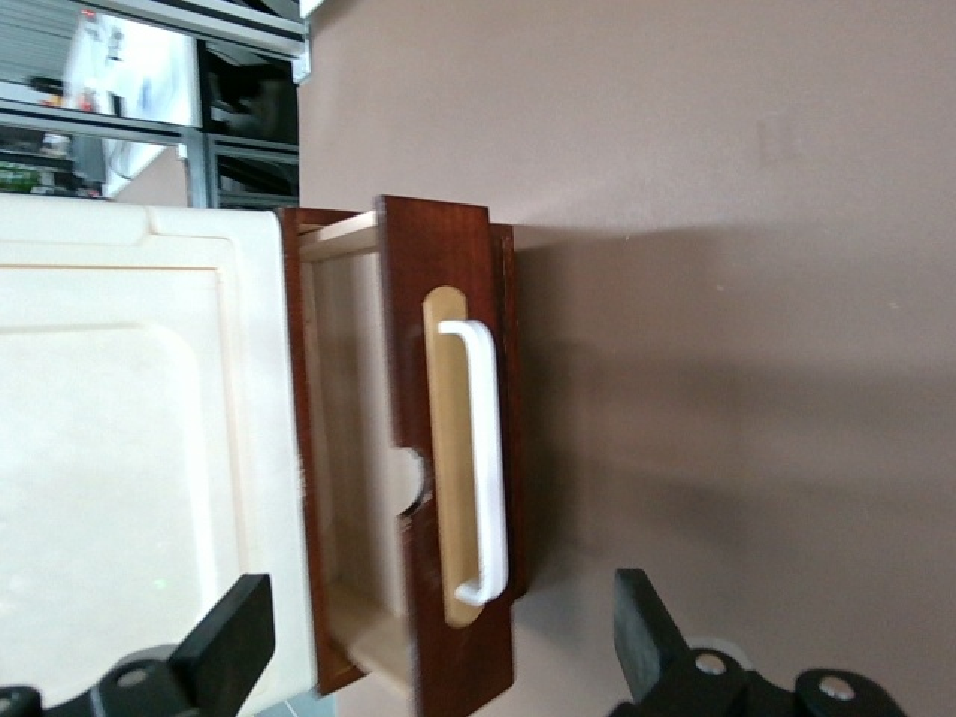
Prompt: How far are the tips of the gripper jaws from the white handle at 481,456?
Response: 6.9in.

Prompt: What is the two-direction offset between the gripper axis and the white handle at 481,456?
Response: Right 0.5in and down 1.1in.

